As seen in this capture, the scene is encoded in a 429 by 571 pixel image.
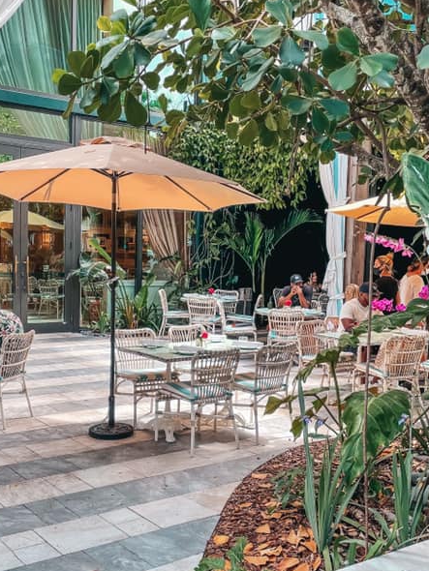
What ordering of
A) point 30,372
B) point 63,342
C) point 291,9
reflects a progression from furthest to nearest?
1. point 63,342
2. point 30,372
3. point 291,9

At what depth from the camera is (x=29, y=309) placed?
11.6 metres

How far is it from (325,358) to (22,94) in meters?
9.84

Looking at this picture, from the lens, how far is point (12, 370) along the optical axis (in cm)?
560

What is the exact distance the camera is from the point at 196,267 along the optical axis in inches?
514

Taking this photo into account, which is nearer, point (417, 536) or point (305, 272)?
point (417, 536)

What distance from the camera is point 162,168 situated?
4884 mm

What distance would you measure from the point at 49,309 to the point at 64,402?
5587 millimetres

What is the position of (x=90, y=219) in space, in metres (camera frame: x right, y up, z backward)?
(-2.37, 1.26, -12.45)

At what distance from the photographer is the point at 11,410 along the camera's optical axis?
20.1 ft

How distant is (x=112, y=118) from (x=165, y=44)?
0.35m

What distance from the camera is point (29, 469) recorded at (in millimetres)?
4444

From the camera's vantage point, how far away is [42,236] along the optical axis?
463 inches

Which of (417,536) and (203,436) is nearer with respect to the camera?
(417,536)

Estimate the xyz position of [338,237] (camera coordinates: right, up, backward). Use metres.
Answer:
(1.84, 0.70, -9.70)

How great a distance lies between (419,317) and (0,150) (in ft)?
32.1

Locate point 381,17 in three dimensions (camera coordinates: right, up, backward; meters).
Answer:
(0.66, 1.06, -2.63)

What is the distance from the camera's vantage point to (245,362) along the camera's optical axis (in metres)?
9.18

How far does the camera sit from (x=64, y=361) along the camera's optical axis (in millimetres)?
9047

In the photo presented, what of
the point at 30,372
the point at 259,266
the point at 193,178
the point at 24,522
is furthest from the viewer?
the point at 259,266

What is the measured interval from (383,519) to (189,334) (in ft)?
14.7

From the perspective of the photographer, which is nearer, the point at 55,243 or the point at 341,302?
the point at 341,302

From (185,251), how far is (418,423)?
30.2 ft
